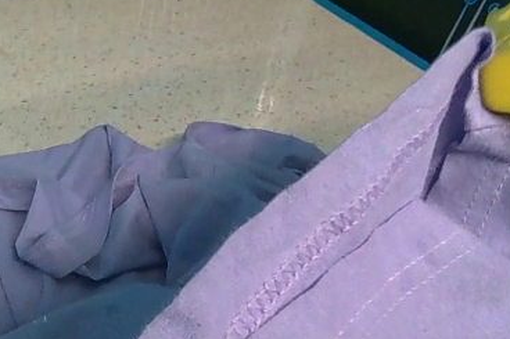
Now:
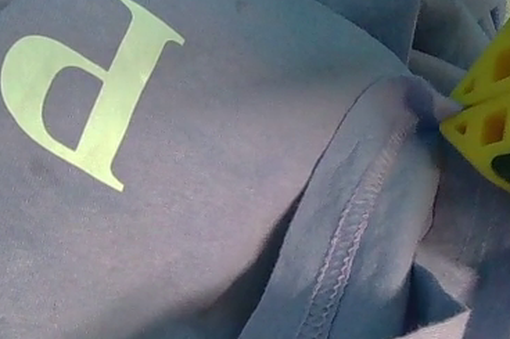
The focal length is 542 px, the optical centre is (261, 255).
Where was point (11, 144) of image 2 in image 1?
out of view
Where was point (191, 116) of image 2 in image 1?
out of view
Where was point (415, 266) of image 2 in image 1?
out of view
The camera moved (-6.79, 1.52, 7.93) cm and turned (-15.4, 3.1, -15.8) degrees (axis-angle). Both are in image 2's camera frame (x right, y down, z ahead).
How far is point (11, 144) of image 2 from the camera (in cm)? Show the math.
Same point in image 1: out of view, so can't triangulate
Depth by eye ~ 11.1 cm
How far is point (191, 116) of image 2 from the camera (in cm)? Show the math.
Same point in image 1: out of view, so can't triangulate
Depth by eye ~ 14.5 cm
